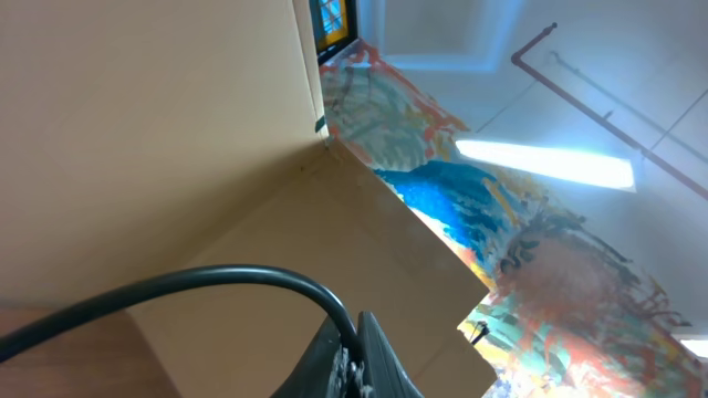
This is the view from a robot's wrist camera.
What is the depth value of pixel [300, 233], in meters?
1.041 m
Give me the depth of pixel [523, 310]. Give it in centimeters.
233.6 cm
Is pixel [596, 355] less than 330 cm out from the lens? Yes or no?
Yes
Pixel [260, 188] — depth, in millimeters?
1019 mm
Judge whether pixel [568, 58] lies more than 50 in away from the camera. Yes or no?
Yes
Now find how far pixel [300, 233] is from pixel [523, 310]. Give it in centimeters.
191.4 cm
